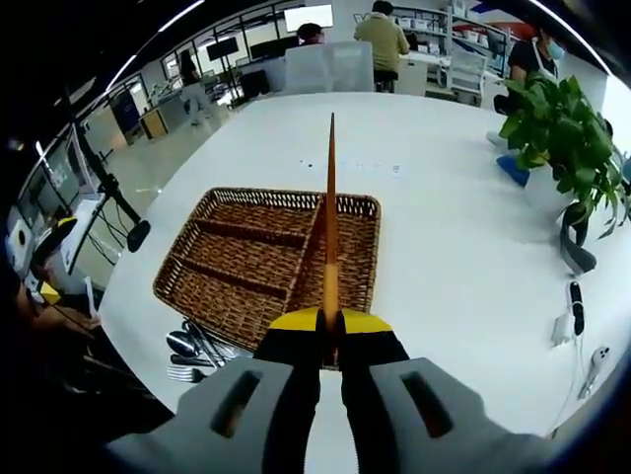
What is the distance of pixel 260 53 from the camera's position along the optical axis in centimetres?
352.5

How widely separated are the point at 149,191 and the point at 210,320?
9.766 feet

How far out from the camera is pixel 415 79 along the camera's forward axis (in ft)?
6.765

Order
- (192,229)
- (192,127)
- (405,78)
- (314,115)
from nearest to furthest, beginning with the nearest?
(192,229) → (314,115) → (405,78) → (192,127)

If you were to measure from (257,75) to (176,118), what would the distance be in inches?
84.45

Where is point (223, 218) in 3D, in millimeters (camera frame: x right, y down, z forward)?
(-215, -3, 398)

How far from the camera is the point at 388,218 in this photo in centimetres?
35.6

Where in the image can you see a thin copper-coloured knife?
(331,217)

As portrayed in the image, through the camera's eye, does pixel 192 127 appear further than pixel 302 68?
Yes

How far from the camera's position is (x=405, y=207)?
0.367 m

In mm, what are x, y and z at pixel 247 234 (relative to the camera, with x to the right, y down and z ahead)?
(-135, 24, 340)

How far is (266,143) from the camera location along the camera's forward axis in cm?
58.8

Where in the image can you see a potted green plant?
(557, 128)

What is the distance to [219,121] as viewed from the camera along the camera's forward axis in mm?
3096

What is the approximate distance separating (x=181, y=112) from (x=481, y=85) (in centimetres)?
575.3

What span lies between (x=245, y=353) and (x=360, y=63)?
3.639ft

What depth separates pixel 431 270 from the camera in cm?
28.5

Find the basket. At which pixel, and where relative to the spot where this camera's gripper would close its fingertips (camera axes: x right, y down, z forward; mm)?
(213, 202), offset (-260, -93, 282)

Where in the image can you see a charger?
(577, 305)

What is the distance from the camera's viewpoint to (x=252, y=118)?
2.487 ft

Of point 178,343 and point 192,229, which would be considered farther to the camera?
point 192,229
